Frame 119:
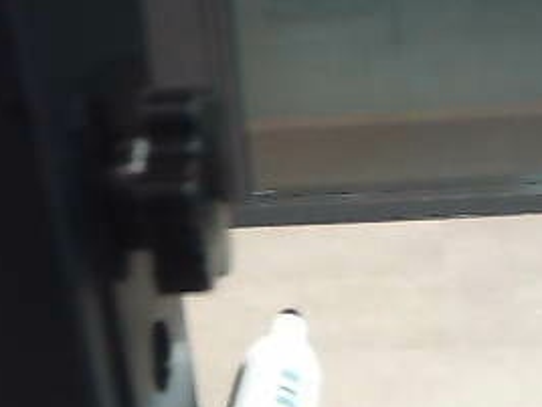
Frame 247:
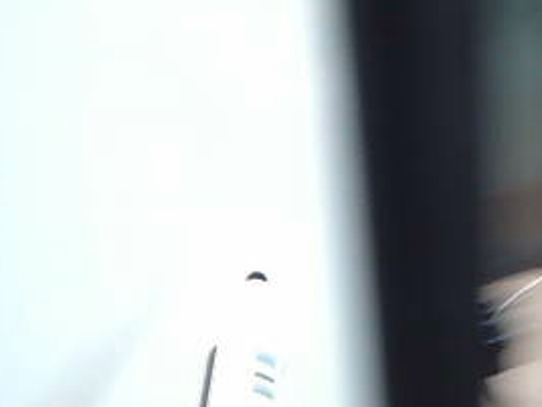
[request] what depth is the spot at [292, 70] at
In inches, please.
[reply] ~8.7 inches
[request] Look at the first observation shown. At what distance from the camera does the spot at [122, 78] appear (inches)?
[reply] ~3.7 inches
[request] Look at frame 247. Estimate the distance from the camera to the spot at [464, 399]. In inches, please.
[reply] ~9.5 inches
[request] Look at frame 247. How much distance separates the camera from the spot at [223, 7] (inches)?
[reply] ~8.5 inches
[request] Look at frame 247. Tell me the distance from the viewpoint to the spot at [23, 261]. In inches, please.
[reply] ~8.7 inches
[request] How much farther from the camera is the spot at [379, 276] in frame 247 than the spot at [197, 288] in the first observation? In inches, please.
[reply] 5.5 inches
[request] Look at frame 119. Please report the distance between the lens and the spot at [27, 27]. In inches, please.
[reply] ~3.0 inches
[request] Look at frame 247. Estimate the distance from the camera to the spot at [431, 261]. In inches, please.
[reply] ~9.0 inches
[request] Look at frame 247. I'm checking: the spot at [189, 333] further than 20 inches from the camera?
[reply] no
